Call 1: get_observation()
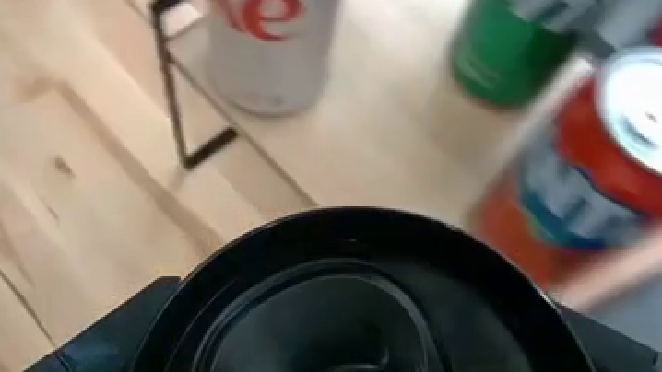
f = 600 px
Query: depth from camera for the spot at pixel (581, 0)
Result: approximately 27.5 cm
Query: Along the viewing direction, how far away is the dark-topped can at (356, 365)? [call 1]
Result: approximately 7.4 cm
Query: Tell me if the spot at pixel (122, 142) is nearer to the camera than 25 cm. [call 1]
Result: no
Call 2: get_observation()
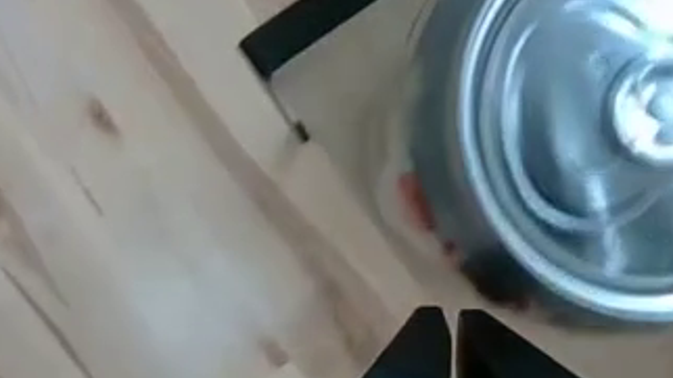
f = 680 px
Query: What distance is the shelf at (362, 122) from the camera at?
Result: approximately 20.5 cm
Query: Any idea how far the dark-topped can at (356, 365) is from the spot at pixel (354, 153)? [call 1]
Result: approximately 26.3 cm
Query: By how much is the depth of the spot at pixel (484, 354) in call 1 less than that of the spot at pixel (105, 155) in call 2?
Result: 27.4 cm
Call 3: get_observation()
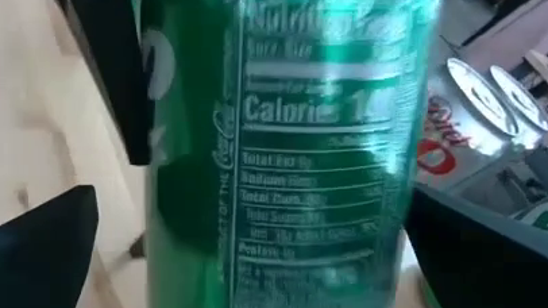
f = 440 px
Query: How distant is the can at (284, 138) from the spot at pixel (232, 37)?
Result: approximately 2.0 cm
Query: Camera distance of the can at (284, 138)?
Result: approximately 7.8 cm
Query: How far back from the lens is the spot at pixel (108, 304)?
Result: approximately 32.4 cm
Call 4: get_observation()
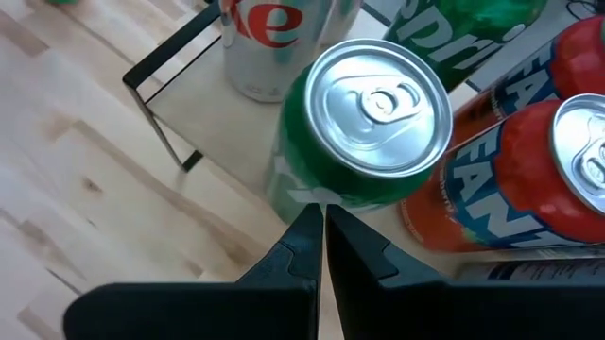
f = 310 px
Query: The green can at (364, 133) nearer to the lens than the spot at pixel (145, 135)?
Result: yes
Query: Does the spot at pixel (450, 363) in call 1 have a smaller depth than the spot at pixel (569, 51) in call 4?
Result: yes
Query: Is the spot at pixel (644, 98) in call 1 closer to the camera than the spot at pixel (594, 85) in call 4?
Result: no
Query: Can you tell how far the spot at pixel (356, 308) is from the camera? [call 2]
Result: approximately 34.9 cm
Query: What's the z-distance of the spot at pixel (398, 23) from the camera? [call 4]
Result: approximately 19.4 cm
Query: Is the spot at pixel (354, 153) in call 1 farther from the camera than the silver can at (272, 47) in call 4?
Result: yes
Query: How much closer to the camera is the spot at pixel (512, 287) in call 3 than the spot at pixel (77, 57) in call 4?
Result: 29.0 cm
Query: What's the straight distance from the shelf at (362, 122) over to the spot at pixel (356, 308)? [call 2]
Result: approximately 16.5 cm
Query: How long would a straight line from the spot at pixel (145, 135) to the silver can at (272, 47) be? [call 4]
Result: approximately 25.1 cm
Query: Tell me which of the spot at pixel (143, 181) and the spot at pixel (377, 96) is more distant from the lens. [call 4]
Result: the spot at pixel (143, 181)
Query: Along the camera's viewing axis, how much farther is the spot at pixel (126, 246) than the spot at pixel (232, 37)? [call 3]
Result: approximately 28.6 cm
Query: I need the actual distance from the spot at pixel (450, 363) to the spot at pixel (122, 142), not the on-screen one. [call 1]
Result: approximately 44.8 cm
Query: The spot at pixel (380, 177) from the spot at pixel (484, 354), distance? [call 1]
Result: approximately 25.6 cm
